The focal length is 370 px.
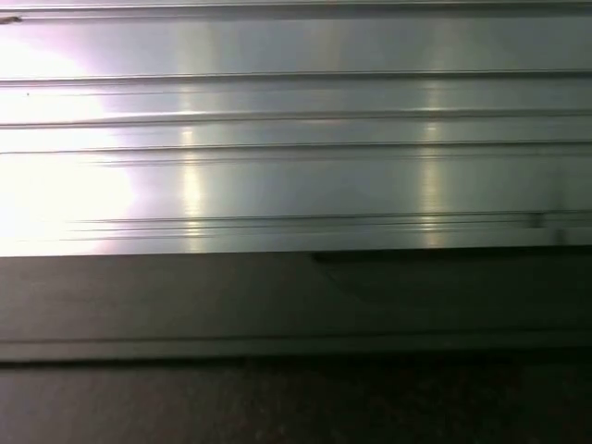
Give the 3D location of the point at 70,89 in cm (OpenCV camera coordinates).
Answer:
(-13.6, -8.4, 22.0)

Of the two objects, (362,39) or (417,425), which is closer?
(417,425)

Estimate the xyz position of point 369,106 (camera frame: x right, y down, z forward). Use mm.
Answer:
(47, -75, 228)

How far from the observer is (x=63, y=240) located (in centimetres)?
25.4

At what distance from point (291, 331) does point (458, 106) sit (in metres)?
0.171

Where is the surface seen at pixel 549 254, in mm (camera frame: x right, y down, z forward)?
(182, 20, 259)

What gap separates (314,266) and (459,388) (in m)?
0.110

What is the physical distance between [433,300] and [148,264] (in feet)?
0.618

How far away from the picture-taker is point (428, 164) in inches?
9.78

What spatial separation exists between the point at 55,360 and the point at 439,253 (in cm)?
24.7

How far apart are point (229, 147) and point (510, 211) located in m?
0.197

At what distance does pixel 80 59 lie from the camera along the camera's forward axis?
21.4 cm

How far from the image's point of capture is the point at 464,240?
26.5 cm

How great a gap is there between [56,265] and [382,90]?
24.4 cm

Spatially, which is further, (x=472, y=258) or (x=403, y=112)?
(x=472, y=258)

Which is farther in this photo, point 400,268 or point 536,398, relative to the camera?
point 400,268

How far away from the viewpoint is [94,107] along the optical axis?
225 millimetres

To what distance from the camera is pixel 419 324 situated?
212 millimetres

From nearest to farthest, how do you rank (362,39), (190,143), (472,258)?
(362,39)
(190,143)
(472,258)

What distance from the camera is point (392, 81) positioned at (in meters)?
0.219

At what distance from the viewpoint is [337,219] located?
256mm

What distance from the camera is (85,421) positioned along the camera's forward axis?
170 mm

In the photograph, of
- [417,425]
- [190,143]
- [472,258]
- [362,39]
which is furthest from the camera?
[472,258]
